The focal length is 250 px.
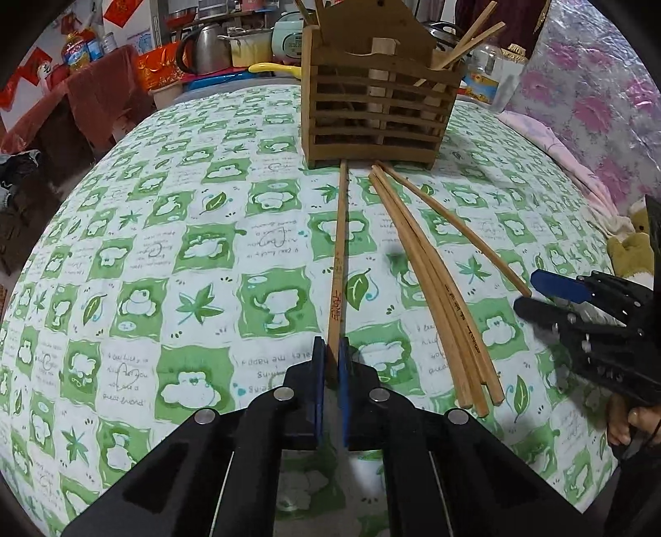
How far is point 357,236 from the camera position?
0.174 meters

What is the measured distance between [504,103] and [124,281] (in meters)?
1.019

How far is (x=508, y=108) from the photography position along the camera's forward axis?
0.529 m

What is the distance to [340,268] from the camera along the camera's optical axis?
6.11 inches

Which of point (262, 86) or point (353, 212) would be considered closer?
point (353, 212)

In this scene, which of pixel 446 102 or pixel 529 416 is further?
pixel 446 102

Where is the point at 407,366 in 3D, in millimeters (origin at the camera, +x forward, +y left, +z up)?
(125, -40, -45)

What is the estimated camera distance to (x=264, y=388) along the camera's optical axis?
0.111 meters

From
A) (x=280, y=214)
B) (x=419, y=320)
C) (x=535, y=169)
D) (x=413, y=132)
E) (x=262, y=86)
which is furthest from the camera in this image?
(x=262, y=86)

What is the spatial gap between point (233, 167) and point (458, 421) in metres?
0.253

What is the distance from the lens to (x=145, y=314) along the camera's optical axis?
12.4 centimetres

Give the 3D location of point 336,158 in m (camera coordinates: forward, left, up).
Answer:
(0.221, -0.004, 0.117)

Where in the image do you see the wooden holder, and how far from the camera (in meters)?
(374,110), 0.188 meters

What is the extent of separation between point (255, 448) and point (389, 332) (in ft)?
0.316

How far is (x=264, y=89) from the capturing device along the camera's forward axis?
0.415 m

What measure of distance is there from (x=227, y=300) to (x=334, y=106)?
0.582ft

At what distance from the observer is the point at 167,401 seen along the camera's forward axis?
9.8cm

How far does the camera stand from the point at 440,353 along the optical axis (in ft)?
0.427
